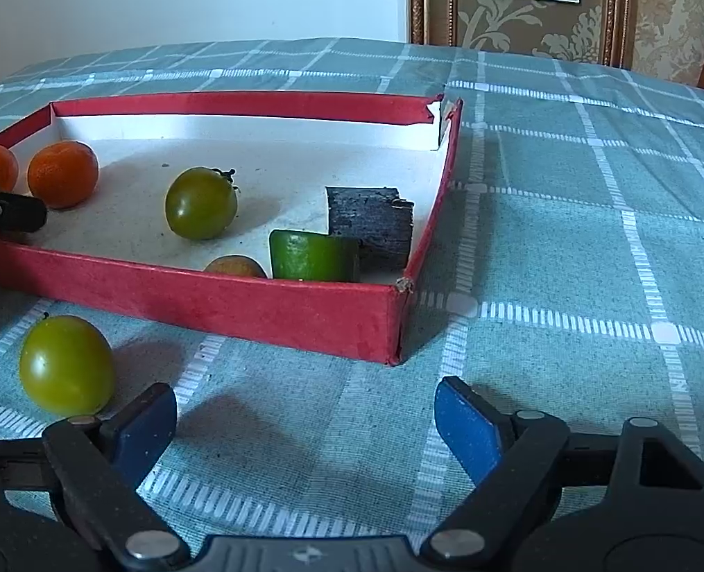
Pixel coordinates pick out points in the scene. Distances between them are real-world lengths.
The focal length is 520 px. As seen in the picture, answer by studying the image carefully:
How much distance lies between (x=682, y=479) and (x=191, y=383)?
0.506ft

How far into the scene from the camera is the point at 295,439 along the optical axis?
0.517 feet

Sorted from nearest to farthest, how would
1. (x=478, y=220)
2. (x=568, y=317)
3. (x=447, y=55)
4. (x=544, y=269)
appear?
1. (x=568, y=317)
2. (x=544, y=269)
3. (x=478, y=220)
4. (x=447, y=55)

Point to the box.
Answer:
[201, 295]

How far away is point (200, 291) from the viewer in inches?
6.84

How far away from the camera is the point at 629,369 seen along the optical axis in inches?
6.92

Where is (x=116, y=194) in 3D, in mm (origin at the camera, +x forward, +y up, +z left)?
(287, 55, 142)

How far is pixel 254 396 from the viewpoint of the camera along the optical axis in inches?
6.74

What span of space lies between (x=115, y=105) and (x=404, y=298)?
304 mm

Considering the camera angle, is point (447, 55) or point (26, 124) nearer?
point (26, 124)

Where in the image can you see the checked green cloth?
(589, 250)

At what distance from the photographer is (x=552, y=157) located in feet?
1.070

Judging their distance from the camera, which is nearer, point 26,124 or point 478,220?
point 478,220

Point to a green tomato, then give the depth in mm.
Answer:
(67, 365), 145 mm

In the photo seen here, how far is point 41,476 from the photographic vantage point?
0.257 feet

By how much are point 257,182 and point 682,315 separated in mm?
235

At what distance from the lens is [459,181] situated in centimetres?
29.4

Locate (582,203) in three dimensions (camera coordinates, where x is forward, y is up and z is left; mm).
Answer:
(271, 45, -131)

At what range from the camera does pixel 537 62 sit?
0.532 meters

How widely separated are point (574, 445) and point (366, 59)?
1.679 ft
